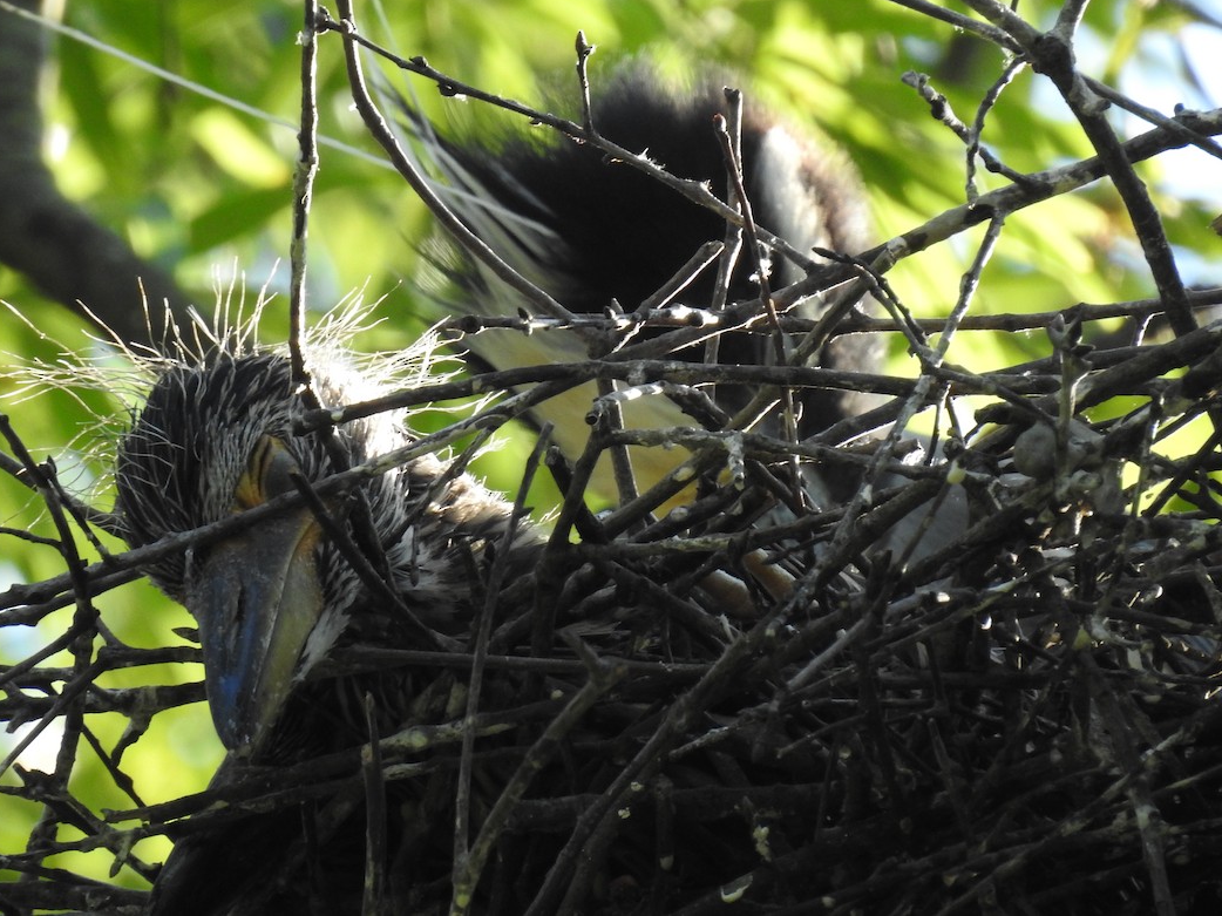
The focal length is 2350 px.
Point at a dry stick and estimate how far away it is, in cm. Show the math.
Position in the image: (484, 658)
Edges: (455, 895), (548, 422)
Apparent size = √((548 − 455)² + (895 − 422)²) = 482 px
Real size ≈ 12.5 cm
Distance = focal length × real size ÷ apparent size = 2350 × 12.5 ÷ 482 = 60.9 cm
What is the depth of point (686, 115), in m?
0.892
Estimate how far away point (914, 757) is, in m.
0.622
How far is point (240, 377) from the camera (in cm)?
78.9
